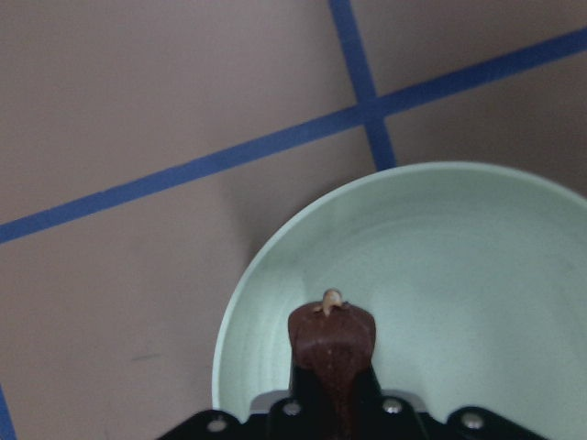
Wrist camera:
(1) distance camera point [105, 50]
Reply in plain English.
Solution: The distance between the camera and point [105, 50] comes out to 8.6 inches.
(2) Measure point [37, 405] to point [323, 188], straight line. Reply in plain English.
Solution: From point [37, 405] to point [323, 188] it is 7.7 inches.
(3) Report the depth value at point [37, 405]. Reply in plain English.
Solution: As far as I can tell, point [37, 405] is 9.1 inches from the camera.
